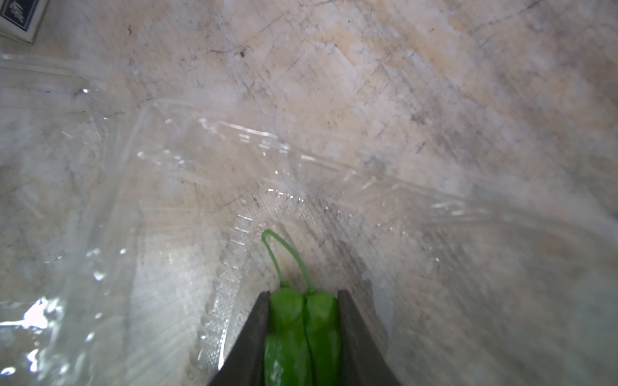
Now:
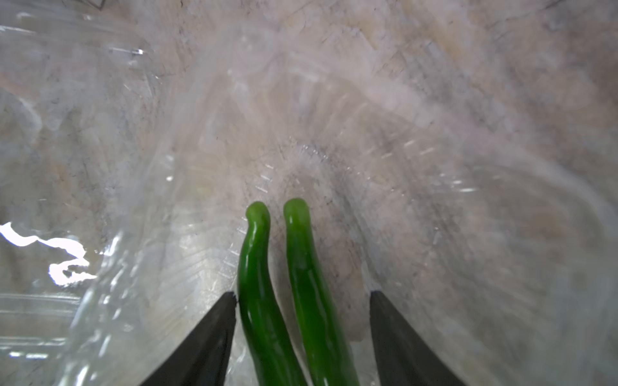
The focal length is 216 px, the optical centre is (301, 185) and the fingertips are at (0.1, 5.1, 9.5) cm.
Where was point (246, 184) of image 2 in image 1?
[222, 233]
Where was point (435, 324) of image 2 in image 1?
[458, 374]
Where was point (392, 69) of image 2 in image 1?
[375, 85]
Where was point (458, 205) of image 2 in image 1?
[466, 231]
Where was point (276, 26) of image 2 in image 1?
[240, 48]
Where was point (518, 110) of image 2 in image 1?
[515, 119]
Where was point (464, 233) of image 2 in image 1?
[476, 261]
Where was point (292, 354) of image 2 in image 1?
out of view
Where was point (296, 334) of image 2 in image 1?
out of view
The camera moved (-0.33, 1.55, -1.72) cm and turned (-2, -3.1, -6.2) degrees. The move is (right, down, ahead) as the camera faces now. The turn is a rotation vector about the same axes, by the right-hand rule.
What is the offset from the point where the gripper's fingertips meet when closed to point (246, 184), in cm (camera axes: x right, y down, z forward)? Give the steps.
Same point in image 1: (222, 233)
Lens distortion: small, but non-square pixels can throw off triangulation
Depth ≈ 13.0 cm
Right of the camera = (x − centre x) × depth ÷ focal length = (246 − 301) × 13.0 ÷ 216 = -3.3 cm
Down from the camera = (y − centre y) × depth ÷ focal length = (184 − 185) × 13.0 ÷ 216 = -0.1 cm
Offset = (right, down, depth) − fingertips = (-3.3, -0.1, 13.0) − (0.1, 5.1, 9.5) = (-3.4, -5.2, 3.5) cm
If I closed now, would that point be between the fingertips? no
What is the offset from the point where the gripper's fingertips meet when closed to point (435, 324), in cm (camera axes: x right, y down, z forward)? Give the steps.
Same point in image 1: (458, 374)
Lens distortion: small
Without the rotation = (458, 374) rotated by (2, 3.1, 6.2) degrees = (450, 384)
Shift in y = 384 − 324 = 60 px
Pixels from centre = 384 − 185 = 199 px
Depth = (focal length × move down − pixels from centre × move ahead) ÷ shift = (216 × 1.55 − 199 × (-1.72)) ÷ 60 = (334.8 − (-342.28)) ÷ 60 = 677.08 ÷ 60 = 11.3 cm
Right of the camera ≈ 7.0 cm
Down from the camera ≈ 6.8 cm
Offset = (right, down, depth) − fingertips = (7.0, 6.8, 11.3) − (0.1, 5.1, 9.5) = (6.9, 1.7, 1.8) cm
If I closed now, would that point be between the fingertips? no
